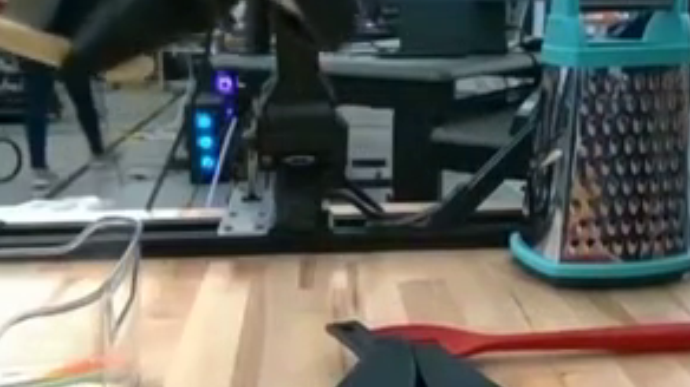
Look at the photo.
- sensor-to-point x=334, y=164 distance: 655 mm
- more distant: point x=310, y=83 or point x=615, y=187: point x=310, y=83
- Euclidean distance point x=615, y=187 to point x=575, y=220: 36 mm
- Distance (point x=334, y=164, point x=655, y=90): 259 mm
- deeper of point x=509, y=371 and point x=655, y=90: point x=655, y=90
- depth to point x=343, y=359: 417 mm
